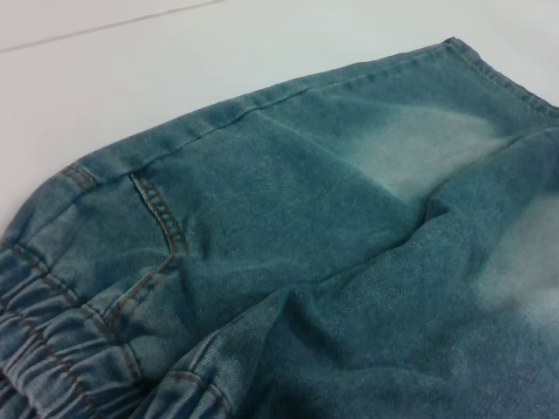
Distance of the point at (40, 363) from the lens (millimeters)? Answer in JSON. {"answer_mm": 214}
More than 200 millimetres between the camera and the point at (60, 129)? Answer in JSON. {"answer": true}
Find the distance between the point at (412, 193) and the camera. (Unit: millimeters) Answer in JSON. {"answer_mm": 355}
